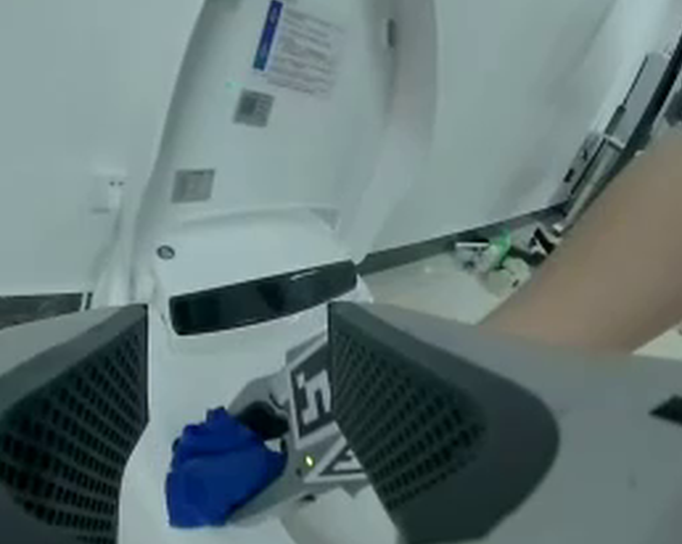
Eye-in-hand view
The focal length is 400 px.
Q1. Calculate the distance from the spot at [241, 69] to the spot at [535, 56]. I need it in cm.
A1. 88.5 cm

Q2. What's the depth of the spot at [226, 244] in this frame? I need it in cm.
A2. 51.4 cm

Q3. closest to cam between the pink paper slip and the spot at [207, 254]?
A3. not in this picture

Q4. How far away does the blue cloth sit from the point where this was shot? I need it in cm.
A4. 32.9 cm

